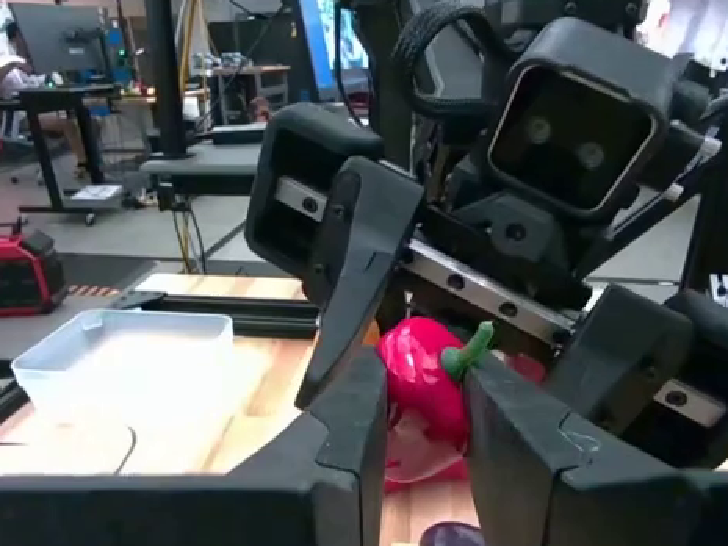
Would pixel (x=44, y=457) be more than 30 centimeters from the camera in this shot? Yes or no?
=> yes
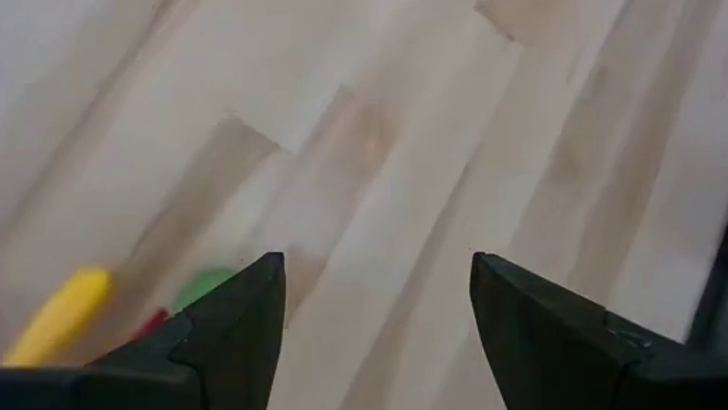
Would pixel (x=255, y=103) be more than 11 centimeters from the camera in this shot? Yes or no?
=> yes
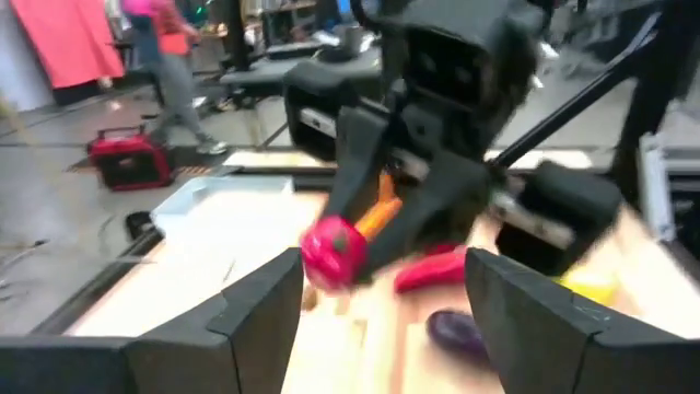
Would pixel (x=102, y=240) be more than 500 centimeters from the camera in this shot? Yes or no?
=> no
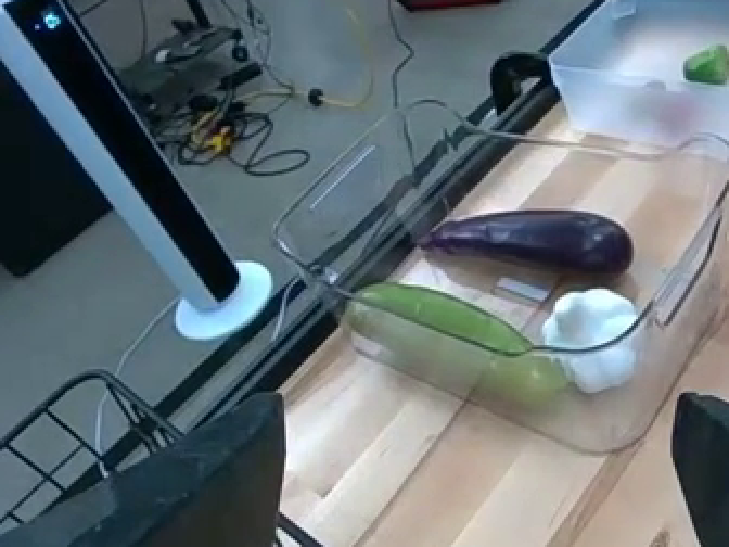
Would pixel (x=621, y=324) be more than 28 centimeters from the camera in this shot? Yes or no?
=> yes
